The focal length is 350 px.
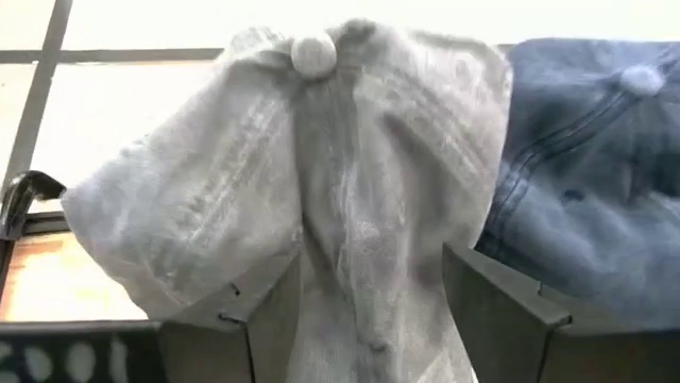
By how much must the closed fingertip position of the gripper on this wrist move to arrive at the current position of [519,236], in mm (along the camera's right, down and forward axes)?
(77, 2, 60)

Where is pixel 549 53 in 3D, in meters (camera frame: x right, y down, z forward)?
(0.129, -0.088, 0.213)

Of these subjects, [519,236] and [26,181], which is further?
[26,181]

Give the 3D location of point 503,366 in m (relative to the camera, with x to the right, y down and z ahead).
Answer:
(0.034, 0.037, 0.073)

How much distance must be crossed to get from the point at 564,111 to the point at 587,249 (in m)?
0.075

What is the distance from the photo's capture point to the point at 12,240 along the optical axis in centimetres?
37.9

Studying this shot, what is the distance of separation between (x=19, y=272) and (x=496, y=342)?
492mm

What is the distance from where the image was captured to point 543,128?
186 mm

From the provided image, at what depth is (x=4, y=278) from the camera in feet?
1.203

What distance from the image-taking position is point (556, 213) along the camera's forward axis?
0.170 m

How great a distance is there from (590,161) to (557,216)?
3.6 centimetres

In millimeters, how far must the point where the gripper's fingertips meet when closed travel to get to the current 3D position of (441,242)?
28

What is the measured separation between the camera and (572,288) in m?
0.151

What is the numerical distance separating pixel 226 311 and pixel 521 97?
196mm

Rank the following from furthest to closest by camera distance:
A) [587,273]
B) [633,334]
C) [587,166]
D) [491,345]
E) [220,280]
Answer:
1. [587,166]
2. [587,273]
3. [220,280]
4. [491,345]
5. [633,334]

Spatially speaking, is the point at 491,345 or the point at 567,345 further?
the point at 491,345

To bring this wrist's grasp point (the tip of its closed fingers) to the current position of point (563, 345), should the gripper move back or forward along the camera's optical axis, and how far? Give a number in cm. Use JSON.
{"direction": "back", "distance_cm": 5.4}

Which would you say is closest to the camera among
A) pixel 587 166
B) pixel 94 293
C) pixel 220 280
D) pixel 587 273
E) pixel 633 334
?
pixel 633 334

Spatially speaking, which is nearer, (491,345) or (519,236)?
(491,345)

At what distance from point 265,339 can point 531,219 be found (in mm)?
147

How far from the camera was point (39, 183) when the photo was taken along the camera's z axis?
15.68 inches

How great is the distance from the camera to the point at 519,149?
19.0 centimetres

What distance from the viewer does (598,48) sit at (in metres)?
0.205

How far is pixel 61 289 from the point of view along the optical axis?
1.230ft

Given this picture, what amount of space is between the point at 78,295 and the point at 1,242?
0.323 feet

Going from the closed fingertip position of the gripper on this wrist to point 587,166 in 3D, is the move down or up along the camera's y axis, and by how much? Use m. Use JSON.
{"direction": "up", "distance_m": 0.034}

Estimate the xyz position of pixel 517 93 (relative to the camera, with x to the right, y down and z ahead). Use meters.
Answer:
(0.101, -0.059, 0.198)
